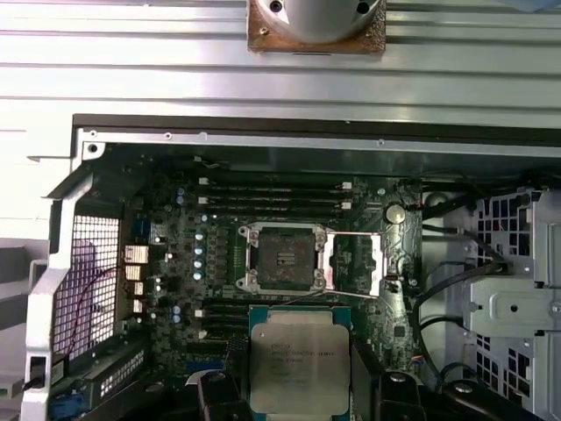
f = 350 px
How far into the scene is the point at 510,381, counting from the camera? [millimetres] I'd say 312 millimetres.
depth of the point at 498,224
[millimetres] It's 339 millimetres away.
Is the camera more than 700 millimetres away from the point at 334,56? No.
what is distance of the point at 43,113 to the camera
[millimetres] Depth: 227 millimetres.
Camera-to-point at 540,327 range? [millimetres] About 281 millimetres.
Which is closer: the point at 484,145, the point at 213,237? The point at 484,145 is the nearer one.
